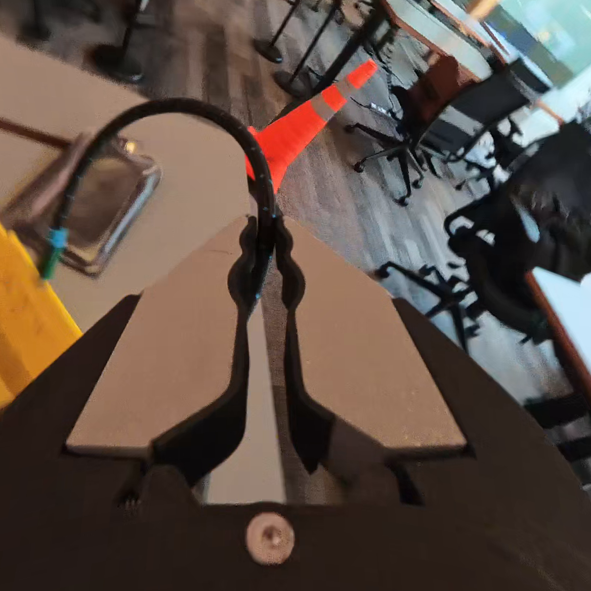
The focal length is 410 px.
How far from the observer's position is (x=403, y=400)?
0.075 m

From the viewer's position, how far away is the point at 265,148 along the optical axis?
1.842 meters

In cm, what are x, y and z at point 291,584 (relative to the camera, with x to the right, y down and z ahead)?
(-0.1, 3.2, 5.0)

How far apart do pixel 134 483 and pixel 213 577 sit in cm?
1.9

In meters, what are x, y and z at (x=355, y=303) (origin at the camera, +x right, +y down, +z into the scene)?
(0.013, 0.001, 0.096)

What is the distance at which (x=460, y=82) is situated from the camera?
7.437 feet

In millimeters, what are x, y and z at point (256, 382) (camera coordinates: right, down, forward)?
(-49, 96, 485)

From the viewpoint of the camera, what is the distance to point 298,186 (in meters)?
2.138

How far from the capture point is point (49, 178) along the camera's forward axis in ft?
1.441

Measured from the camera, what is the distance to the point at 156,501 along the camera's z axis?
5.8cm

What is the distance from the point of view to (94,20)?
1.821 m

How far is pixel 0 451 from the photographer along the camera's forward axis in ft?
0.205

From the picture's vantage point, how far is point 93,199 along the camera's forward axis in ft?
1.508
